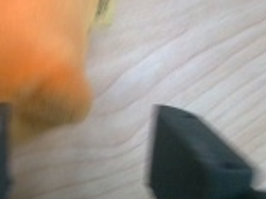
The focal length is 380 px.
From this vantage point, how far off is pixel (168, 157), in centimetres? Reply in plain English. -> The depth of pixel (168, 157) is 9.8 centimetres.
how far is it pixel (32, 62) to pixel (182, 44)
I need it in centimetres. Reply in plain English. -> The actual distance between pixel (32, 62) and pixel (182, 44) is close to 10.8 centimetres.
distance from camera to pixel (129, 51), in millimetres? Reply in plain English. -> Measured from the camera, pixel (129, 51) is 190 millimetres away.
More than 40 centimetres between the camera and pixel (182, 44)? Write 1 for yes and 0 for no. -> 0
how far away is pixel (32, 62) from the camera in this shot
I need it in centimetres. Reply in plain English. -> Seen from the camera, pixel (32, 62) lies at a depth of 10.4 centimetres.
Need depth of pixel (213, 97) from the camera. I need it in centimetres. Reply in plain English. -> Pixel (213, 97) appears at a camera distance of 18.7 centimetres.
